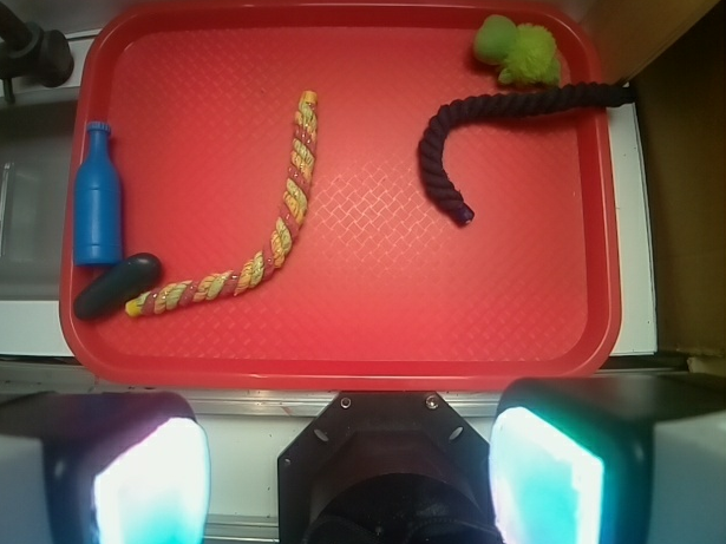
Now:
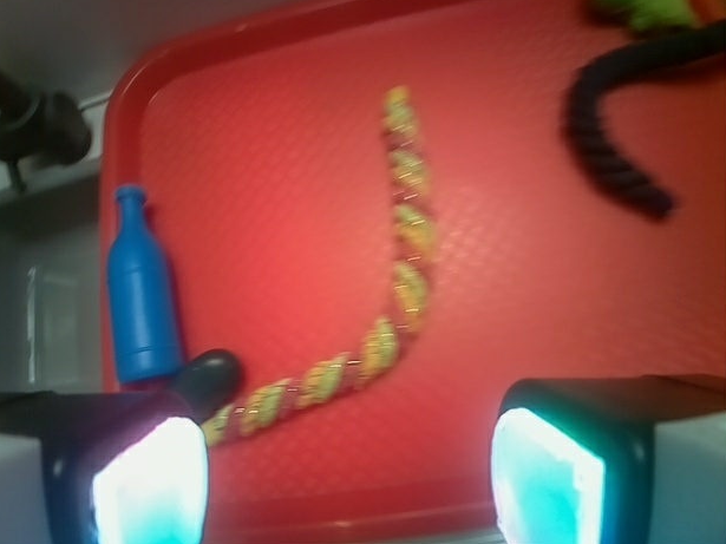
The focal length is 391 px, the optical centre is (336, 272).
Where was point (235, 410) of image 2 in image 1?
[152, 294]
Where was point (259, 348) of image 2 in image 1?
[176, 258]
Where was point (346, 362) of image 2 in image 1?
[230, 276]
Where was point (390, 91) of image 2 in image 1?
[305, 91]
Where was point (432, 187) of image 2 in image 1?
[312, 171]
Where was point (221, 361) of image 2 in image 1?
[148, 261]
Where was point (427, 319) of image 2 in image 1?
[288, 258]
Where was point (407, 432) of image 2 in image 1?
[262, 328]
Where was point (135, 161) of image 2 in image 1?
[106, 99]
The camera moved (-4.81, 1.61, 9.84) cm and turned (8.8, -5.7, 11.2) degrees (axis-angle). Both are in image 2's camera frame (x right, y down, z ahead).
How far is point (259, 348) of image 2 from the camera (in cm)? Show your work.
In image 1: (176, 258)
Lens distortion: small
With the camera's turn undone = (176, 258) rotated by (-8.8, 5.7, -11.2) degrees = (224, 344)
Parallax in x = 224 − 259 = -35 px
Pixels from centre = 224 − 336 = -112 px
Depth = (focal length × move right − pixels from centre × move ahead) ÷ parallax = (391 × (-4.81) − (-112) × 9.84) ÷ (-35) = (-1880.71 − (-1102.08)) ÷ (-35) = -778.63 ÷ (-35) = 22.2 cm
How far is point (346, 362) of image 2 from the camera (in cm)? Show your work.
In image 1: (230, 276)
Lens distortion: small
With the camera's turn undone = (230, 276) rotated by (-8.8, 5.7, -11.2) degrees = (278, 352)
Parallax in x = 278 − 346 = -68 px
Pixels from centre = 278 − 336 = -58 px
Depth = (focal length × move right − pixels from centre × move ahead) ÷ parallax = (391 × (-4.81) − (-58) × 9.84) ÷ (-68) = (-1880.71 − (-570.72)) ÷ (-68) = -1309.99 ÷ (-68) = 19.3 cm
